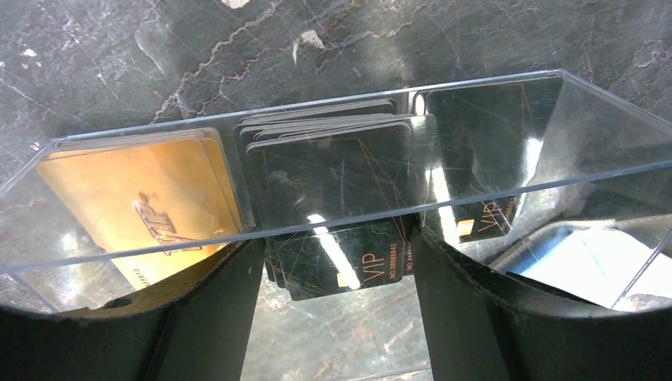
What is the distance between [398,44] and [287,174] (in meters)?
0.059

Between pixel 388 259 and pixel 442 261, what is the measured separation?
0.047m

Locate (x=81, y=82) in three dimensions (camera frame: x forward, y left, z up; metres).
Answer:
(0.110, 0.084, 0.035)

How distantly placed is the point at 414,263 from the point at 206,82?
10.7cm

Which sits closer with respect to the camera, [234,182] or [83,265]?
[234,182]

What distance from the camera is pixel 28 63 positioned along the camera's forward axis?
0.342 feet

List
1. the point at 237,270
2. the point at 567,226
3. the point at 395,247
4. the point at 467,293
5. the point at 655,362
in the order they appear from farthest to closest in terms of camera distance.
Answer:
1. the point at 567,226
2. the point at 395,247
3. the point at 237,270
4. the point at 467,293
5. the point at 655,362

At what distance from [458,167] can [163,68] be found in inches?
4.20

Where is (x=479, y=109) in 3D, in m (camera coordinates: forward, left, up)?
(0.133, -0.053, 0.032)

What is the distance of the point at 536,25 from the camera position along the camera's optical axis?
0.392ft

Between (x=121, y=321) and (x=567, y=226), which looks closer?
(x=121, y=321)

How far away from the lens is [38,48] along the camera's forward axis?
10.2cm

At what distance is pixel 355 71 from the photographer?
0.397 ft

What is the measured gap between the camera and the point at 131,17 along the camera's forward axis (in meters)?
0.100

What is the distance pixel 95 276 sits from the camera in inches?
6.54

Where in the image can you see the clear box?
[476,170]

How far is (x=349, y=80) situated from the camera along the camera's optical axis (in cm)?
12.2

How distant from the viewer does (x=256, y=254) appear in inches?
5.29
